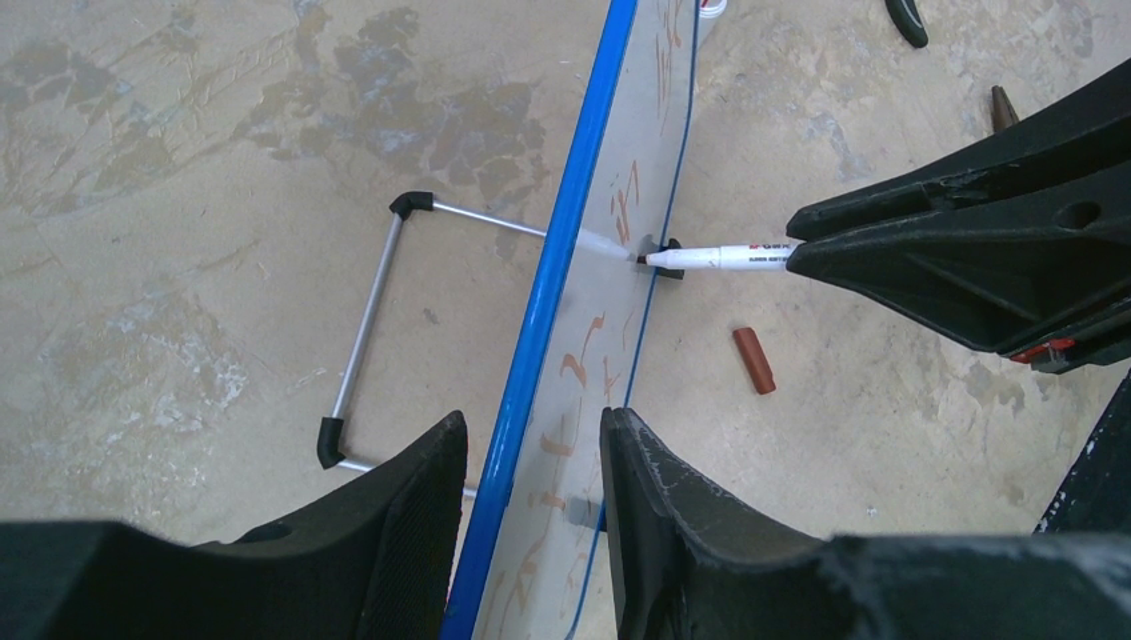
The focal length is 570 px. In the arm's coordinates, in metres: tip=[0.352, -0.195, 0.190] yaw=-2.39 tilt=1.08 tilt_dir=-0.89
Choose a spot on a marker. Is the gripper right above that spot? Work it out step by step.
Marker: at (759, 256)
Spot straight below the gripper: (543, 419)
Offset right in the picture ~ 0.083 m
Offset up in the picture ~ 0.064 m
Picture right, in the arm's axes = (cos(yaw), sin(yaw)) = (cos(-2.39), sin(-2.39)) = (-0.731, -0.683)
Picture up, in the arm's axes = (-sin(yaw), cos(yaw)) = (0.683, -0.731)
Move = offset right * picture right + offset up * picture up = 0.083 * (-0.731, -0.683) + 0.064 * (0.683, -0.731) = (-0.017, -0.103) m
Target = tip + move = (0.352, -0.195) + (-0.017, -0.103) = (0.335, -0.298) m
Length of the move = sqrt((-0.017)**2 + (-0.103)**2) = 0.104 m
Lined up (within 0.02 m)? 0.104 >= 0.02, so no
